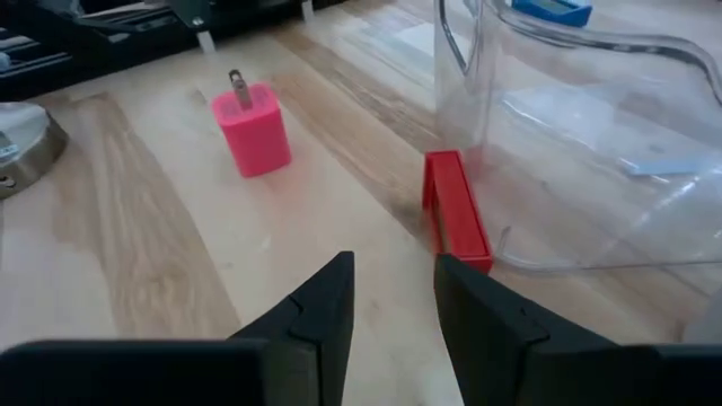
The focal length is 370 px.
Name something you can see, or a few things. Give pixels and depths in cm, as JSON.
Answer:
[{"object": "pink plug-shaped block", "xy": [254, 126], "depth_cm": 19.8}]

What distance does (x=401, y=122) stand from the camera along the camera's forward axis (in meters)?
0.246

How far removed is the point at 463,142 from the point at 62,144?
0.891ft

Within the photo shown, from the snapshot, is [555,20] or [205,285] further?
[555,20]

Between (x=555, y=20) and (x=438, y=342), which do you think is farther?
(x=555, y=20)

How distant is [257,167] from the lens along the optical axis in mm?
215

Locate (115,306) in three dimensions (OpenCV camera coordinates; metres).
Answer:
(-0.111, 0.046, 0.164)

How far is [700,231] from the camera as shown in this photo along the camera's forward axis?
0.170m

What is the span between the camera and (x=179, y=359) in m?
0.034

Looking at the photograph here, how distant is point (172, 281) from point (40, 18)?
10.57 inches

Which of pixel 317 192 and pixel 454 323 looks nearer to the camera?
pixel 454 323

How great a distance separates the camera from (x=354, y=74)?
29.3 cm

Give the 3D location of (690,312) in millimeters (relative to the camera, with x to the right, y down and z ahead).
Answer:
(132, 43, 144)

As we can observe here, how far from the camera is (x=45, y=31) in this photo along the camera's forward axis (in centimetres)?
28.9

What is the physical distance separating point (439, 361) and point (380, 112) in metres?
0.171

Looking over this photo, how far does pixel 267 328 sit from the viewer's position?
6.1 centimetres

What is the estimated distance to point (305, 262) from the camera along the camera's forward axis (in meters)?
0.174

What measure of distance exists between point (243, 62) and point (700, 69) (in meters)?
0.358
